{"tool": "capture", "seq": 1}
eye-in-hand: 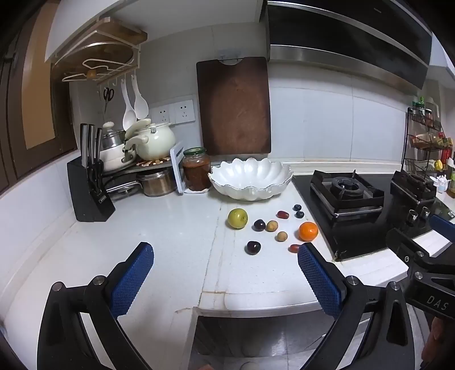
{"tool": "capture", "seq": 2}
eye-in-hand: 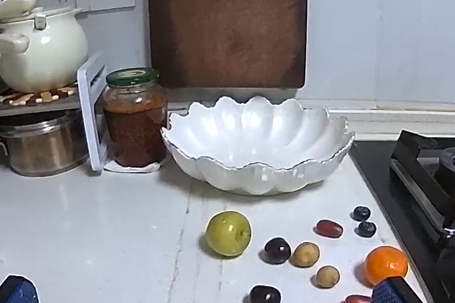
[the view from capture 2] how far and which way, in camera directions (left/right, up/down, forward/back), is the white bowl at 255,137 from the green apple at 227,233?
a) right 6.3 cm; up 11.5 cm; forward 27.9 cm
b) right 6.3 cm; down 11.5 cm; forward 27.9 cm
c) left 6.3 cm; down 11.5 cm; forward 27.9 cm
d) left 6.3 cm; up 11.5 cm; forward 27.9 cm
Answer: a) right 6.3 cm; up 11.5 cm; forward 27.9 cm
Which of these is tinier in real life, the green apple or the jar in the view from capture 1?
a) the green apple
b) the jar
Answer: a) the green apple
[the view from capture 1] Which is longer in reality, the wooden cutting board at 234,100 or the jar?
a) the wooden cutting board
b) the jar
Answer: a) the wooden cutting board
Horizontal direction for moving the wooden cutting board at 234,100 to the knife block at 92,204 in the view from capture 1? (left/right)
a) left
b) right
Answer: a) left
